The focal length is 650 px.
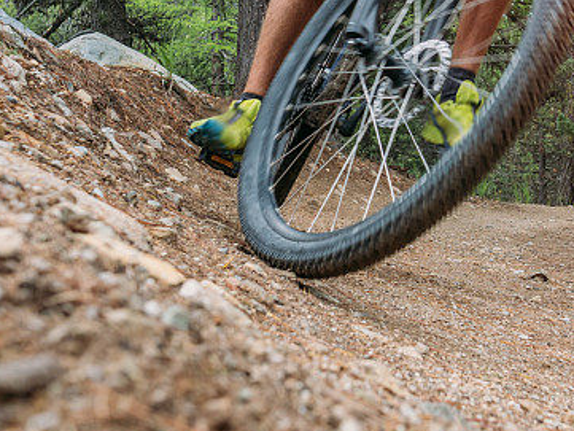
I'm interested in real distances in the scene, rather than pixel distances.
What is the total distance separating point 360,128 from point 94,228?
1.04 m

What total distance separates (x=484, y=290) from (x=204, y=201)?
1.27 metres

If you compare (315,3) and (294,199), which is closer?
(315,3)

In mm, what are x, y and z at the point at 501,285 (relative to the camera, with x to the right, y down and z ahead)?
(1047, 340, 3062)

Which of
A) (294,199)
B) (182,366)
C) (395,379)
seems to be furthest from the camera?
(294,199)

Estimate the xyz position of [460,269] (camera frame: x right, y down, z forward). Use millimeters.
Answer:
(922, 284, 3357)

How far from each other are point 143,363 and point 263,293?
75cm

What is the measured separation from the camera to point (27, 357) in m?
0.69

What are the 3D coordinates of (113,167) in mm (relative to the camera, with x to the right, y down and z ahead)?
(-605, -180, 2440)

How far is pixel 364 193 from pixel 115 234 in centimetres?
264

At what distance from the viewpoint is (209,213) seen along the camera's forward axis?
2.54 meters

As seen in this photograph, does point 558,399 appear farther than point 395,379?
Yes

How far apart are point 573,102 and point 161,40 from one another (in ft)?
22.4

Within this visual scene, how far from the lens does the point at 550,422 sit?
1231 mm

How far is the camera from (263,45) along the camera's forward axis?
234 cm

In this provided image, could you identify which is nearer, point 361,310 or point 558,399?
point 558,399

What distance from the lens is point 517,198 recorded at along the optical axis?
18716mm

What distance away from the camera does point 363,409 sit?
90 centimetres

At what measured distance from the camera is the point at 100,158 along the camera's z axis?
2.47 meters

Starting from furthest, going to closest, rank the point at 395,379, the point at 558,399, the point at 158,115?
the point at 158,115 → the point at 558,399 → the point at 395,379

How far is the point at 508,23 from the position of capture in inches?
248

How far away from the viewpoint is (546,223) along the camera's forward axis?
239 inches

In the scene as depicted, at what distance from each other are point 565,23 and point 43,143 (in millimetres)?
1530
